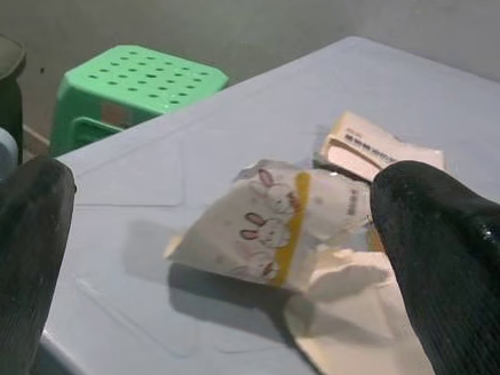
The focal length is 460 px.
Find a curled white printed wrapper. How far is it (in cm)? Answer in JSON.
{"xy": [260, 234], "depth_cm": 23.4}
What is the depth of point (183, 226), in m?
0.30
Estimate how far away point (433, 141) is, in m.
0.50
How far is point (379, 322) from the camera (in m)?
0.23
